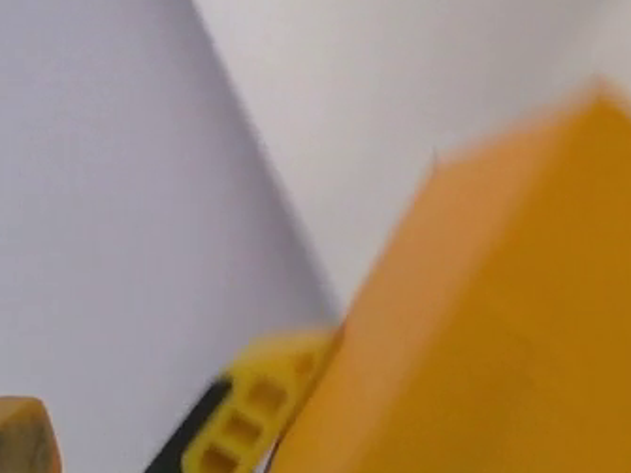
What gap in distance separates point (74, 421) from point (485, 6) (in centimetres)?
56.5

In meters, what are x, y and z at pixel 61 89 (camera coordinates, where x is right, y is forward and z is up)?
(-0.255, 0.775, 0.151)

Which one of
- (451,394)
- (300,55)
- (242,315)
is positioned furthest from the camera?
(242,315)

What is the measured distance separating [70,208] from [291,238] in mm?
218

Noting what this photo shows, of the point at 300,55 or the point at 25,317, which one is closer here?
the point at 300,55

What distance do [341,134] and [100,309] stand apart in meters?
0.325

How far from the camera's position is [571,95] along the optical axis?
1.051 feet

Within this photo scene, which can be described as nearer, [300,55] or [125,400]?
[300,55]

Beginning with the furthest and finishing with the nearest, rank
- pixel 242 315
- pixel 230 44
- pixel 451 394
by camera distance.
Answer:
pixel 242 315 → pixel 230 44 → pixel 451 394

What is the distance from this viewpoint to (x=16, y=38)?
2.536 ft

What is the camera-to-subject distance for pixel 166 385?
752 millimetres

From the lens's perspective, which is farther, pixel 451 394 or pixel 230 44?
pixel 230 44

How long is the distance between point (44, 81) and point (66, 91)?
0.023 meters

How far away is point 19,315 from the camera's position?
738 millimetres

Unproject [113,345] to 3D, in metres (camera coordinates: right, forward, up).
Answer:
(-0.190, 0.750, -0.102)

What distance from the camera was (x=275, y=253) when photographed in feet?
2.591

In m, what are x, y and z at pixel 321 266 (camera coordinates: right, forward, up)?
(0.008, 0.760, -0.029)

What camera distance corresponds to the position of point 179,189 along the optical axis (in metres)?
0.787

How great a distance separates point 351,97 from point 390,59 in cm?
7.6

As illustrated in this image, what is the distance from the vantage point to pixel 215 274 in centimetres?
78.2

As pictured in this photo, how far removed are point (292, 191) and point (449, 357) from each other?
64.0 cm

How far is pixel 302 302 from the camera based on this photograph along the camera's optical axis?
787 mm

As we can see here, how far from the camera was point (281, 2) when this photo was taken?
0.557 meters
